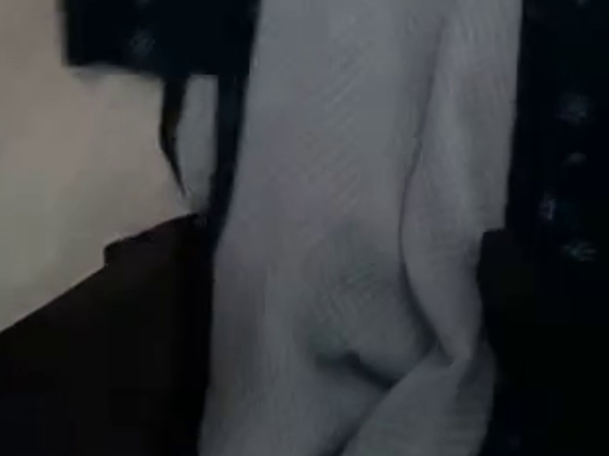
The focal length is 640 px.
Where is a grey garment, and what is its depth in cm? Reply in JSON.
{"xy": [350, 390], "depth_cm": 10.6}
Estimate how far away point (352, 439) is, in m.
0.104
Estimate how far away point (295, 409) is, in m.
0.105
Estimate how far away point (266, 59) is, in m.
0.113
